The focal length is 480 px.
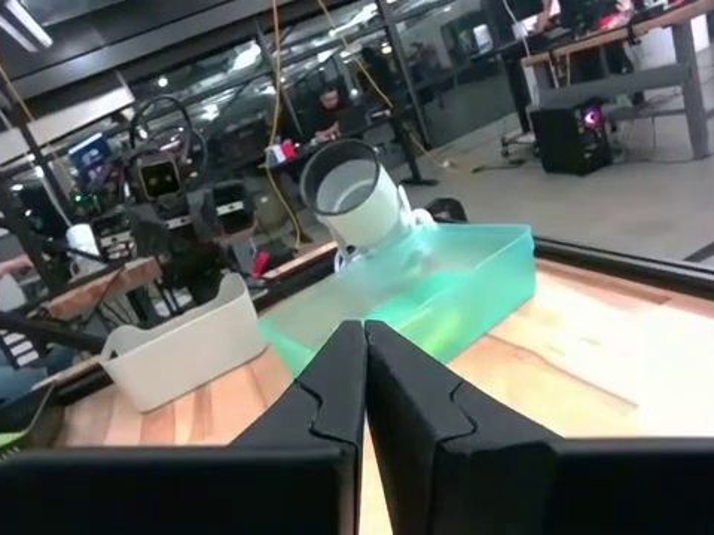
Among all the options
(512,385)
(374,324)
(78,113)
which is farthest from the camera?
(78,113)

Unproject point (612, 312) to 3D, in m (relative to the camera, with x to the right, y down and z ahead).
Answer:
(0.216, 0.038, 0.428)

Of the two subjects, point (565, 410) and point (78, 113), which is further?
point (78, 113)

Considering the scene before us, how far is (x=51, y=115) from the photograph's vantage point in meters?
3.951

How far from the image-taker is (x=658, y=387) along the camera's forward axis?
1.101 feet

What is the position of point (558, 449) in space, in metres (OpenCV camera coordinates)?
(0.016, 0.014, 0.039)

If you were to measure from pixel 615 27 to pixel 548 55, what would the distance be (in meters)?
0.528

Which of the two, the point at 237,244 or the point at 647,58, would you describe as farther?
the point at 647,58

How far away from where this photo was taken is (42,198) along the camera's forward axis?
3.163m

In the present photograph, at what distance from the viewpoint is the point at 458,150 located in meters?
4.877

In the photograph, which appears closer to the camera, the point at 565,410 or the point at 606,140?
the point at 565,410

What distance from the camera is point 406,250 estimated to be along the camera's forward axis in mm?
602

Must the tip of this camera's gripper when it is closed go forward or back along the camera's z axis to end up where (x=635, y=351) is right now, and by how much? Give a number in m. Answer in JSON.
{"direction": "forward", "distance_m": 0.263}

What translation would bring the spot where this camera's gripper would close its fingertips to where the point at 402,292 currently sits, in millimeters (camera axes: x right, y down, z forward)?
(52, 12, 498)

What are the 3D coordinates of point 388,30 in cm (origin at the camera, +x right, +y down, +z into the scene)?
(28.3, -215.9, 443.2)

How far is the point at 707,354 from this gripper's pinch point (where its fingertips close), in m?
0.337

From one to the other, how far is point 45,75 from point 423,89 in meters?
3.274

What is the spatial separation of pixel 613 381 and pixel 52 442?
0.613 metres

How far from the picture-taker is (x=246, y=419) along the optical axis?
1.564ft

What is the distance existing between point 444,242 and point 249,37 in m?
4.233

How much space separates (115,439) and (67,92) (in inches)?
173.27

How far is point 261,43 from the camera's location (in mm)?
4225

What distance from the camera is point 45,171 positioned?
3.260 metres

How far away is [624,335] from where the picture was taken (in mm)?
396

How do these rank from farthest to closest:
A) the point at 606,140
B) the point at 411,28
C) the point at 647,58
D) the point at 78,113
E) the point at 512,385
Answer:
the point at 411,28
the point at 78,113
the point at 606,140
the point at 647,58
the point at 512,385

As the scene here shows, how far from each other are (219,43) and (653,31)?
3212 millimetres

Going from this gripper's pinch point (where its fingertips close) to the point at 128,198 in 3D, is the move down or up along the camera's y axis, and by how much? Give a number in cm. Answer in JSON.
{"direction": "up", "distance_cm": 10.3}
